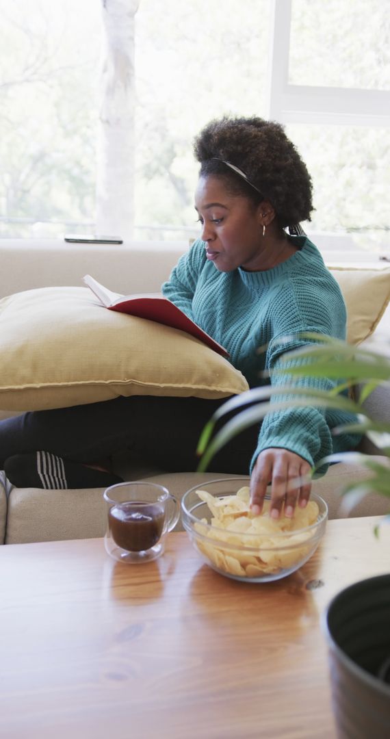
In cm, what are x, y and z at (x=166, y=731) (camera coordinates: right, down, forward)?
(-3, 33, 64)

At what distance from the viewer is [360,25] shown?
296 cm

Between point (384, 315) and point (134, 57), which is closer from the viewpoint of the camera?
point (384, 315)

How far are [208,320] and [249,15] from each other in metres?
1.77

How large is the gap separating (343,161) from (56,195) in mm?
1245

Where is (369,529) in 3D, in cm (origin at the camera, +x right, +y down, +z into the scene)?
(27, 25, 108)

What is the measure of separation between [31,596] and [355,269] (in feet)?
4.55

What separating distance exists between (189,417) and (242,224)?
1.54 ft

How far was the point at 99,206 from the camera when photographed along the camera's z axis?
2936 millimetres

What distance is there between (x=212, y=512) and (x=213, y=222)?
2.73ft

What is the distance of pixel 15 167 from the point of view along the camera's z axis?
9.48 ft

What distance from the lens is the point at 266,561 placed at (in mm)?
874

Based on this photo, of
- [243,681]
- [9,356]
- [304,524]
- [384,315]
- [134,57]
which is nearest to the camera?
[243,681]

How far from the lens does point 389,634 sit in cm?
57

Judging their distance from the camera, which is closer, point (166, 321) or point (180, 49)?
point (166, 321)

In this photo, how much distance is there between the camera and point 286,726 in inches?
25.3

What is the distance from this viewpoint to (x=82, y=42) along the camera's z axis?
9.23ft

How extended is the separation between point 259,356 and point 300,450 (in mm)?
570

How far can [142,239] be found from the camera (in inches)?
121

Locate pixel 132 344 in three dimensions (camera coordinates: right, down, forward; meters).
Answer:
(-0.12, -0.05, 1.40)

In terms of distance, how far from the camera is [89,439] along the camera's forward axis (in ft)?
4.71

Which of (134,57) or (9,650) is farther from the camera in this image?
(134,57)

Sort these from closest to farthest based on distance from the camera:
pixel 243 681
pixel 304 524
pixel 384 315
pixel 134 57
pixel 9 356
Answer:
pixel 243 681 → pixel 304 524 → pixel 9 356 → pixel 384 315 → pixel 134 57
